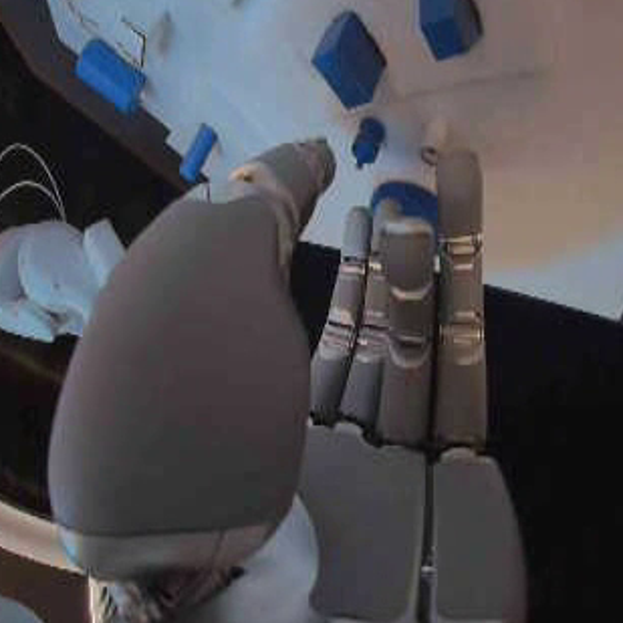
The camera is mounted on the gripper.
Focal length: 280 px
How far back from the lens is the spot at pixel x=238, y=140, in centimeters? The distance between the lens and the spot at pixel x=238, y=140 is 18.9 cm.
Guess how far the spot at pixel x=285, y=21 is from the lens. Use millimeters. Relative to the camera, the spot at pixel x=285, y=21 sits at a depth of 80 mm.
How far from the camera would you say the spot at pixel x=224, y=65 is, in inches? From the viewpoint of this photo, the spot at pixel x=224, y=65 is 4.7 in away.
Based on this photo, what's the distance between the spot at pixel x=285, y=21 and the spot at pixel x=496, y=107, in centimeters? The direct distance between the spot at pixel x=285, y=21 and the spot at pixel x=496, y=107 works out to 8.3 cm.
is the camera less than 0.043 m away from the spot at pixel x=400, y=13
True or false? False.
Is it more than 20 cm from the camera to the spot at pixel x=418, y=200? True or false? False.
